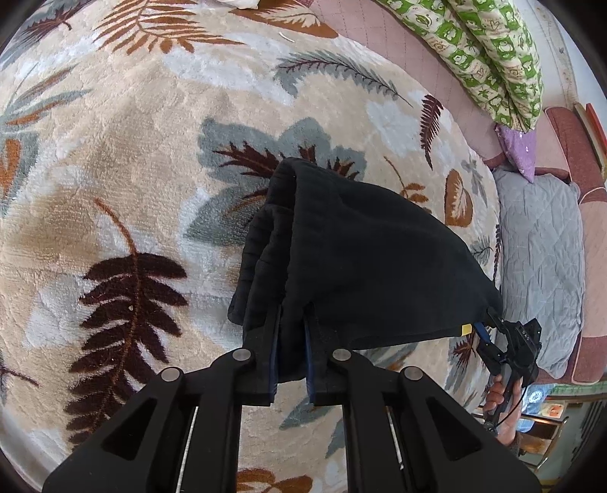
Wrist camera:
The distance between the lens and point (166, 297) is 11 centimetres.
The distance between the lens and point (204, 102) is 14 centimetres.
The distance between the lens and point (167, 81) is 12 centimetres.
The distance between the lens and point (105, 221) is 10 centimetres.
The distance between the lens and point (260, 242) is 13 centimetres.
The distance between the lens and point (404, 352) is 21 centimetres.
